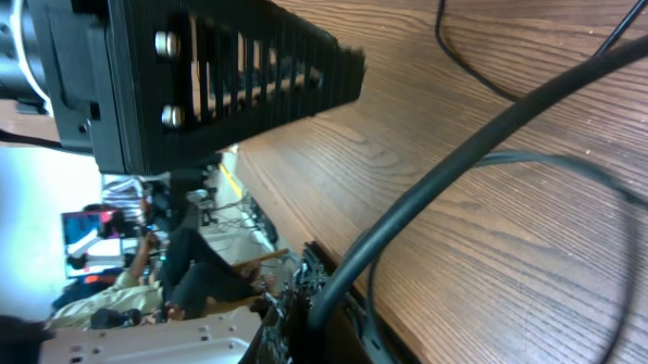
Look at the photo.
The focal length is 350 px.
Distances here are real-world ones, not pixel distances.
* **measured distance the spot at pixel (618, 254) to the spot at pixel (578, 174):** 6.2 centimeters.
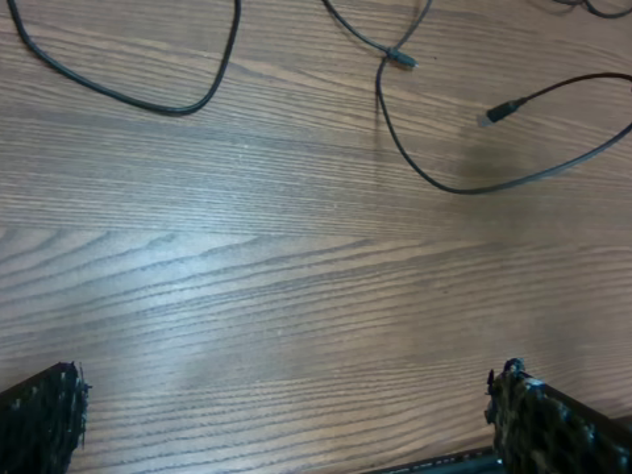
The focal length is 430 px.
* **measured distance the spot at pixel (238, 339) to the spot at pixel (175, 144):** 16.8 centimeters.
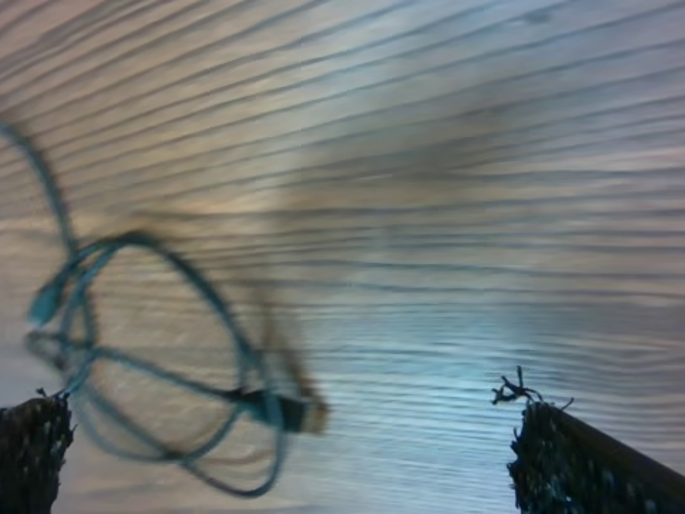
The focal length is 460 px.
* **measured distance the spot at pixel (331, 387) to the spot at pixel (73, 167):** 15.7 centimeters.
